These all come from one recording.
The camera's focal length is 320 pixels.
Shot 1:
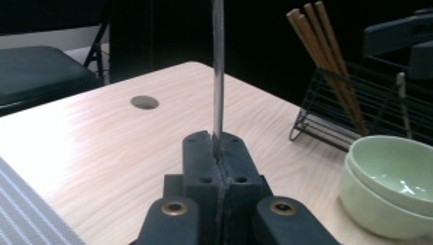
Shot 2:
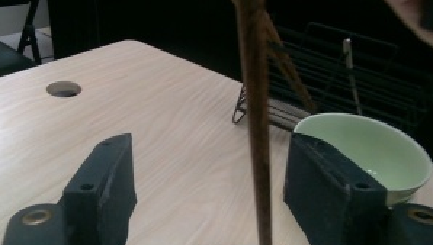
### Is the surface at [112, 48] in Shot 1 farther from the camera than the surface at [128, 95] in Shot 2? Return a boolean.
true

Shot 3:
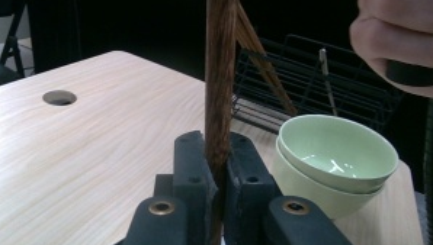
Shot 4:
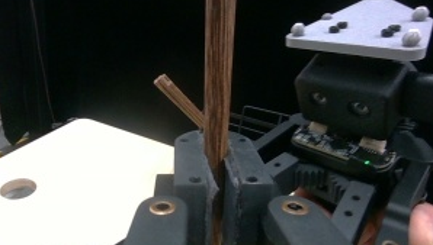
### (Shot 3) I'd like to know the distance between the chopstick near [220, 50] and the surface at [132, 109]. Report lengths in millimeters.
425

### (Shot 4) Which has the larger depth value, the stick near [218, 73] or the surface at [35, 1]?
surface at [35, 1]

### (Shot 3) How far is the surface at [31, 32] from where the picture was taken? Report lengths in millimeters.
1343

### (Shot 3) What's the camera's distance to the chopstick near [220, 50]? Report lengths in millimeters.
80

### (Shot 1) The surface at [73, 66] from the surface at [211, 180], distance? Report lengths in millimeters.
1191

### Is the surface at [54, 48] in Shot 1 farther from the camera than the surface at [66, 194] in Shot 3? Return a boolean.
true

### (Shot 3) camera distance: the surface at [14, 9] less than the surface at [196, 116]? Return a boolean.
false

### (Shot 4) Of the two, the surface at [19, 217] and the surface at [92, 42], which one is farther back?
surface at [92, 42]

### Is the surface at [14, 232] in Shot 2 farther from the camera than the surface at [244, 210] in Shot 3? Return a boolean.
false

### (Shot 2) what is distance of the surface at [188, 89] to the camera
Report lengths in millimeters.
529

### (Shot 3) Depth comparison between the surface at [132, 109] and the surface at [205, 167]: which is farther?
surface at [132, 109]

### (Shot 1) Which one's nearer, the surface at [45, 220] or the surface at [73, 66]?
surface at [45, 220]

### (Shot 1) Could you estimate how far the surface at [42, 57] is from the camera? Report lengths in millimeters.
1115

